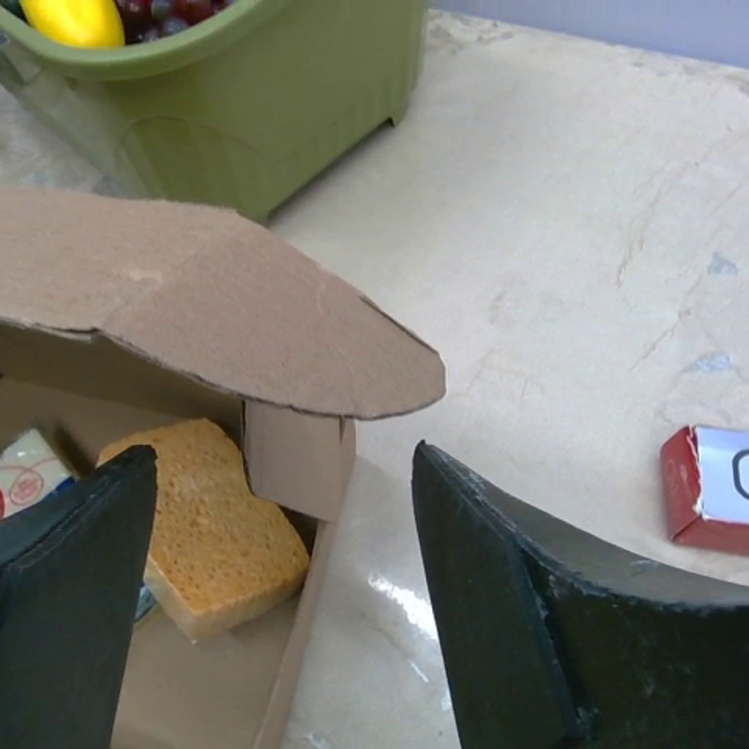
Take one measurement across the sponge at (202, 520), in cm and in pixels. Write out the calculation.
Actual size ~ 10.7 cm
Endpoints: (157, 430), (252, 618)
Apparent size = sqrt((252 - 157)**2 + (618 - 430)**2) = 211 px
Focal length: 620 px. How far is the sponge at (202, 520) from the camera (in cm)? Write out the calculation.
Distance = focal length * actual size / apparent size = 620 * 10.7 / 211 = 31.4 cm
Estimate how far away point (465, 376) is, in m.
0.36
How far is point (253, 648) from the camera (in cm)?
31.4
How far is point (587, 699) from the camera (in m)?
0.07
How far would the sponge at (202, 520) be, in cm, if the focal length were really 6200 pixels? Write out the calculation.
Distance = focal length * actual size / apparent size = 6200 * 10.7 / 211 = 314.4 cm
